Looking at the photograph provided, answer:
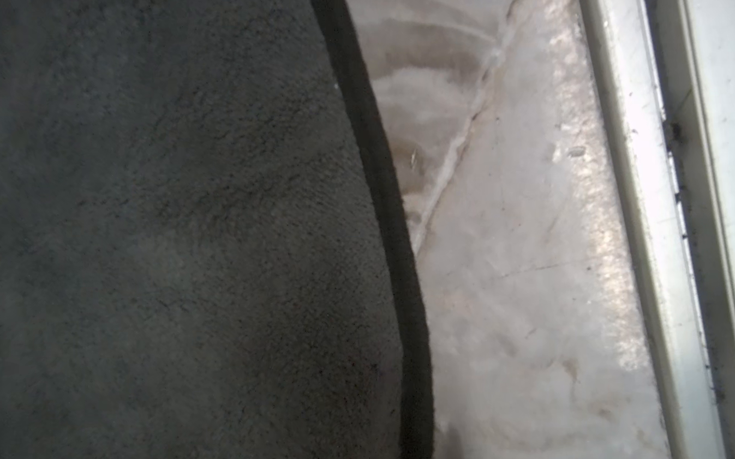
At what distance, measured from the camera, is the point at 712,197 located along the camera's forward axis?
0.283ft

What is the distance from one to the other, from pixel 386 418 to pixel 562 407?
0.052m

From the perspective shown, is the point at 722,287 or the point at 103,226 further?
the point at 103,226

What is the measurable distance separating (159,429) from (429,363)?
0.292ft

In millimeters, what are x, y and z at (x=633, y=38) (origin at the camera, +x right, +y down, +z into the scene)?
(66, -44, 89)

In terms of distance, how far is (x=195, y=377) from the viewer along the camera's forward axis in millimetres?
115

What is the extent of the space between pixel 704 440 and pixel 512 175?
89mm

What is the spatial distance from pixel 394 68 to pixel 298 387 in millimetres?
89

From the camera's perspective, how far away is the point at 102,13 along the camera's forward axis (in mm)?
111

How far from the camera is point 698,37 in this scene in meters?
0.086

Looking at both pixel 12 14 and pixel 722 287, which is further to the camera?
pixel 12 14

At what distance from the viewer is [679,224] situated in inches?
3.47

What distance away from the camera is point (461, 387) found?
0.334ft

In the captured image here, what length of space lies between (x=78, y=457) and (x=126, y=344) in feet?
0.148

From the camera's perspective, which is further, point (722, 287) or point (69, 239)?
point (69, 239)

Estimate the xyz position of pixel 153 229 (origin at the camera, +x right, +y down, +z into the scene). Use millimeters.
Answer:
(-60, 1, 112)

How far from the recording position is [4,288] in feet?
0.406

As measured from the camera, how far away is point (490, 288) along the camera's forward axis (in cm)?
9.9

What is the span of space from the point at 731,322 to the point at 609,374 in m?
0.034

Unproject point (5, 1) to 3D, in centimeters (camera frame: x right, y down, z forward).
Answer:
(-9.5, -5.6, 11.6)

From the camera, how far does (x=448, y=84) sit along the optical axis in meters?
0.099
